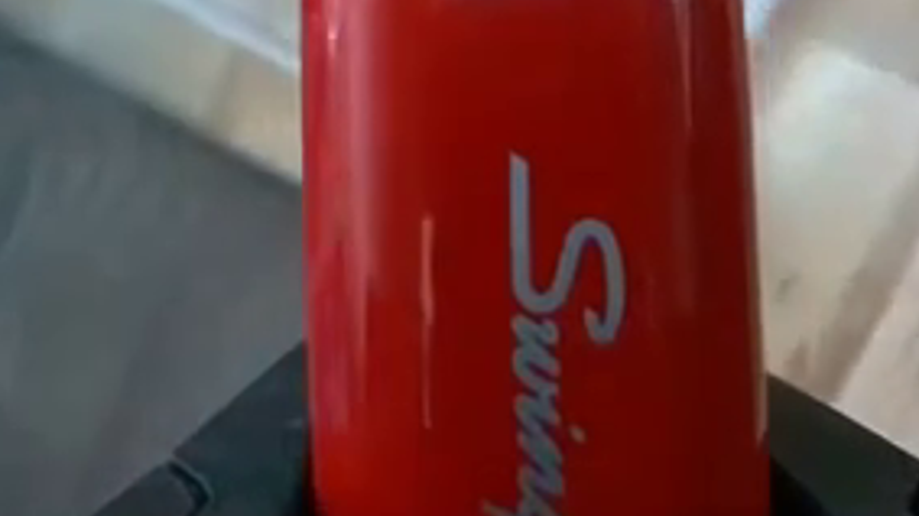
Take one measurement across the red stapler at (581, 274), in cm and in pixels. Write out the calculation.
Physical span ≈ 2.8 cm
Edges: (305, 276), (753, 273)
Span in the image = √((753 − 305)² + (276 − 273)²) = 448 px
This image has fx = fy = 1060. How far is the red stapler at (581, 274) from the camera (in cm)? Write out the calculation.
Distance from the camera = focal length × physical span / span in the image = 1060 × 2.8 / 448 = 6.6 cm
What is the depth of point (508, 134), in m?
0.063
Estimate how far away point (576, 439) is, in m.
0.063
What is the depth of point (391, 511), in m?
0.066
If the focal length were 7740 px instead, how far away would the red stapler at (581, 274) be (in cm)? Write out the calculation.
Distance from the camera = focal length × physical span / span in the image = 7740 × 2.8 / 448 = 48.4 cm
